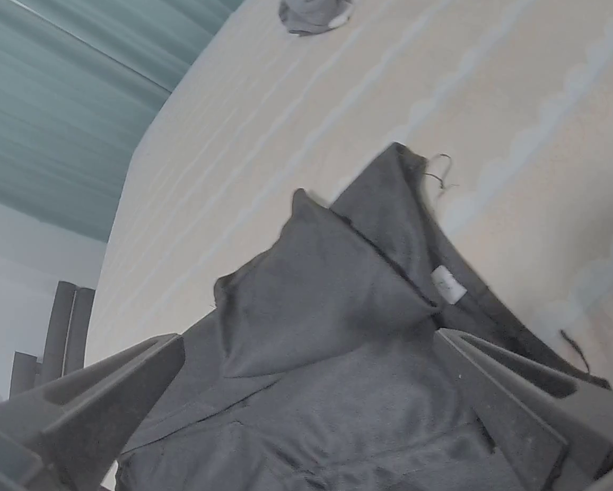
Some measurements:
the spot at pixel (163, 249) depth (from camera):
45 centimetres.
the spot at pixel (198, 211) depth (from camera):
39 centimetres.
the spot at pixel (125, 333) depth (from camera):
48 centimetres.
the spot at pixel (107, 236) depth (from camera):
218 centimetres.
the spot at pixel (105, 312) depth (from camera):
66 centimetres.
